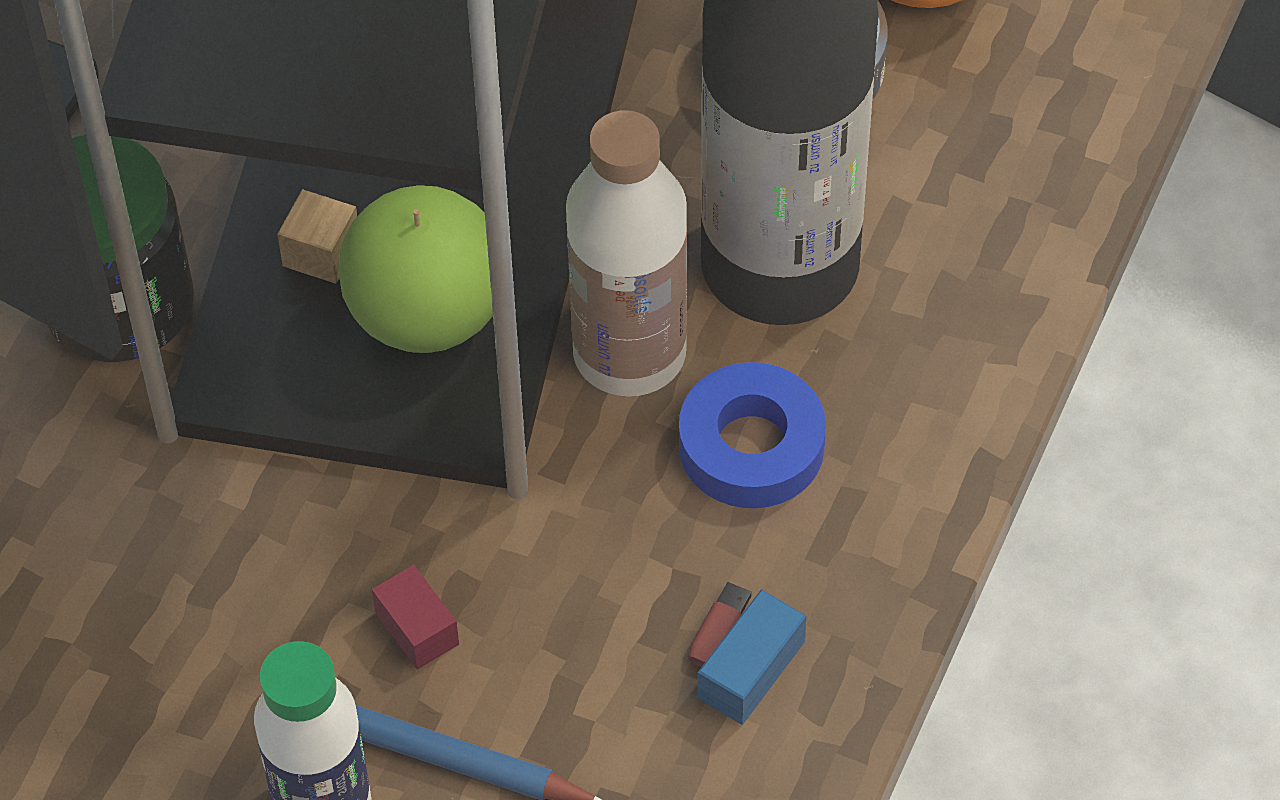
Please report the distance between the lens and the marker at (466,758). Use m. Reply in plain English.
Around 1.51 meters.

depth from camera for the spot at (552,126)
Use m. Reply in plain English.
About 1.70 meters from the camera.

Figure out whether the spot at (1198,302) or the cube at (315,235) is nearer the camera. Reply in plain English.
Should be the cube at (315,235).

